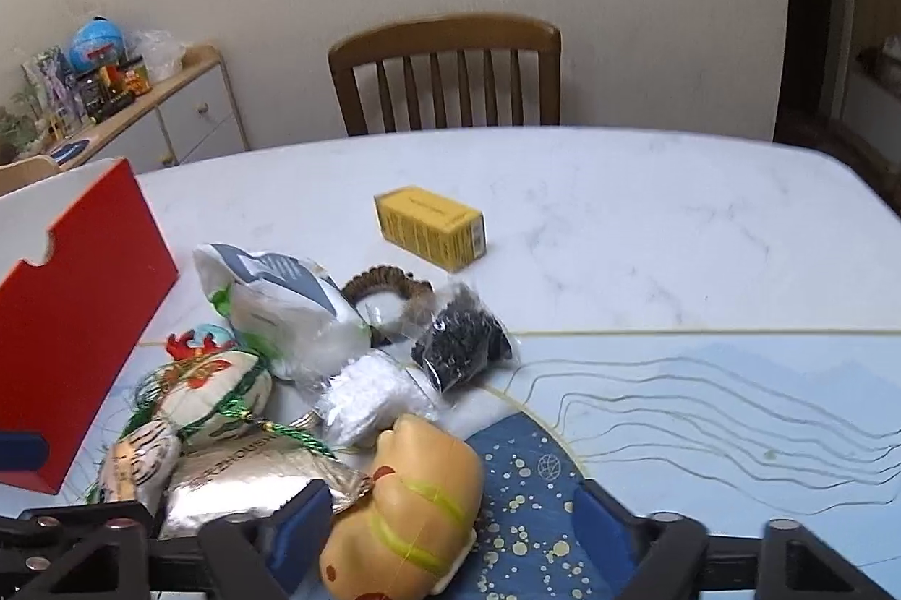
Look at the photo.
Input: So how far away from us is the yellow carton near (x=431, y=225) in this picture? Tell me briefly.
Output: About 32.5 centimetres from the camera.
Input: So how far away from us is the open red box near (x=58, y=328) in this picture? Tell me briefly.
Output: About 25.6 centimetres from the camera.
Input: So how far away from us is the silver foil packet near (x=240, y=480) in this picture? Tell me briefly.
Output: About 18.9 centimetres from the camera.
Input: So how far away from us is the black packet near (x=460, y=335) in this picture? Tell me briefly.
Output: About 26.0 centimetres from the camera.
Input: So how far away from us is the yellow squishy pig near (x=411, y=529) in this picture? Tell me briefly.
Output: About 17.3 centimetres from the camera.
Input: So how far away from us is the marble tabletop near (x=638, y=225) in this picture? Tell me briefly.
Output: About 35.7 centimetres from the camera.
